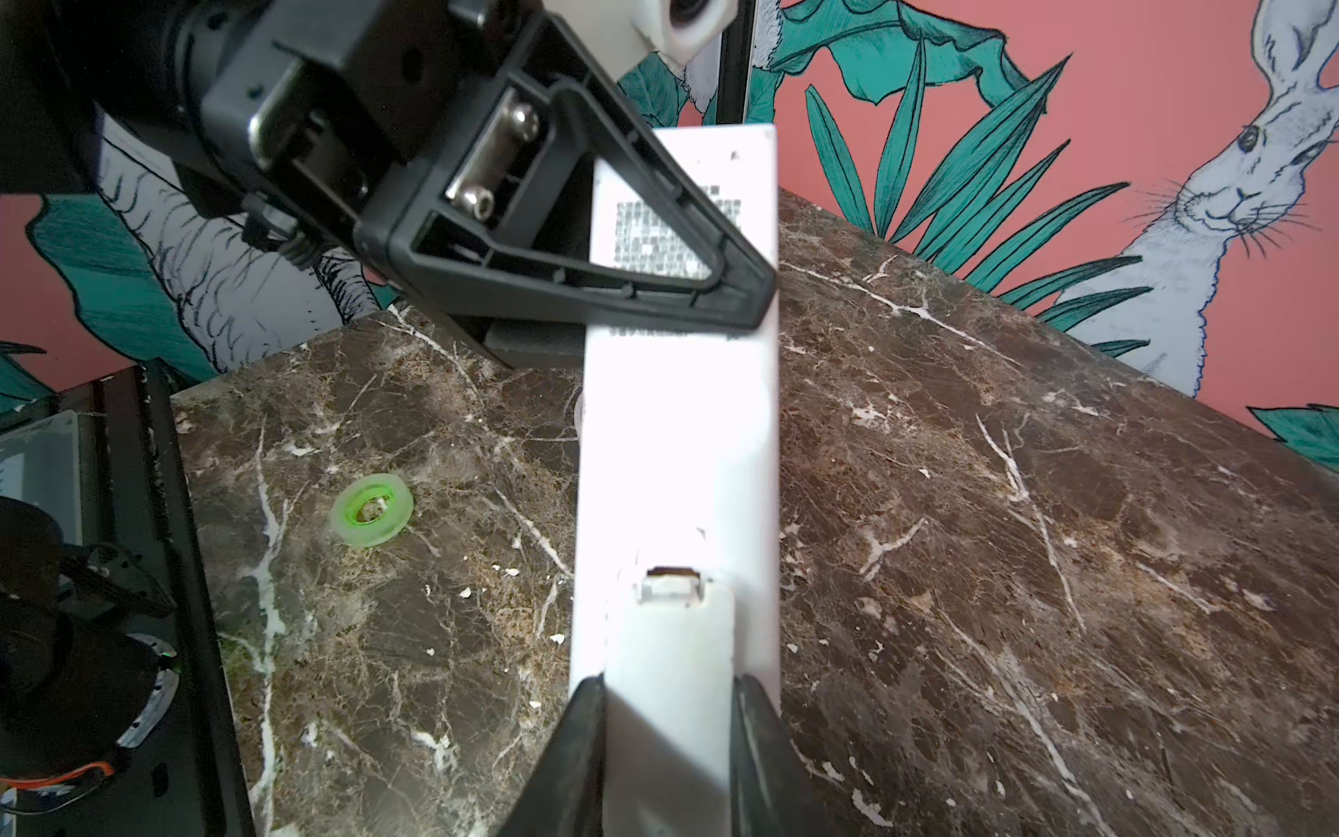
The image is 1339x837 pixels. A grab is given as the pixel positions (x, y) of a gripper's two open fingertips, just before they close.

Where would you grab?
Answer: [[325, 548], [418, 476]]

